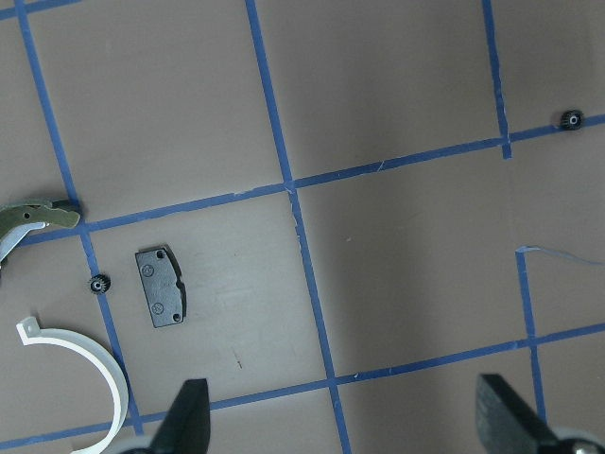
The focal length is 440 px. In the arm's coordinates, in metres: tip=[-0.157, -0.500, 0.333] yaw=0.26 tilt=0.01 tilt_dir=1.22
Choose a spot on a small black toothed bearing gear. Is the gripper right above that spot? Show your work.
Small black toothed bearing gear: pixel (99, 284)
Where the gripper would land: (315, 249)
Gap right in the picture ≈ -0.246 m
Gap up in the picture ≈ -0.033 m
Picture right, in the arm's axes = (cos(yaw), sin(yaw)) = (cos(0.26), sin(0.26)) = (0.966, 0.257)
Picture up, in the arm's axes = (-sin(yaw), cos(yaw)) = (-0.257, 0.966)
Move = gap right × picture right + gap up × picture up = -0.246 × (0.966, 0.257) + (-0.033) × (-0.257, 0.966) = (-0.229, -0.095) m
New position = tip + move = (-0.157, -0.500) + (-0.229, -0.095) = (-0.386, -0.595) m
Length of the move = √((-0.229)² + (-0.095)²) = 0.248 m
Lined up (within 0.02 m)? 0.248 ≥ 0.02, so no
